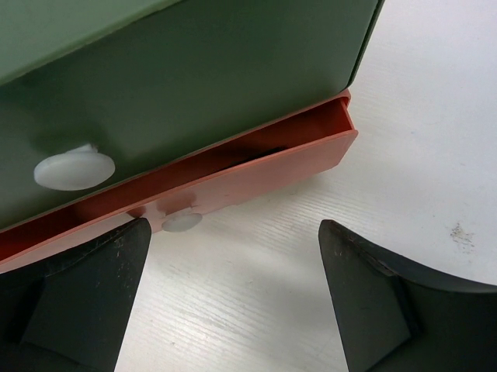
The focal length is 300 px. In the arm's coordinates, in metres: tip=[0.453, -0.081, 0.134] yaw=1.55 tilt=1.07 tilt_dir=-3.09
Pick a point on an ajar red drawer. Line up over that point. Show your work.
Ajar red drawer: at (256, 167)
Spot straight below the gripper: (257, 235)
Error right in the picture ≈ 0.012 m
Error up in the picture ≈ 0.024 m
Picture right, in the arm's axes = (cos(yaw), sin(yaw)) = (cos(1.55), sin(1.55)) = (0.021, 1.000)
Picture up, in the arm's axes = (-sin(yaw), cos(yaw)) = (-1.000, 0.021)
Move = error right · picture right + error up · picture up = 0.012 · (0.021, 1.000) + 0.024 · (-1.000, 0.021) = (-0.024, 0.013) m
New position = tip + move = (0.453, -0.081) + (-0.024, 0.013) = (0.429, -0.068) m
Length of the move = √((-0.024)² + 0.013²) = 0.027 m
Already lined up (within 0.02 m)? 0.027 ≥ 0.02, so no
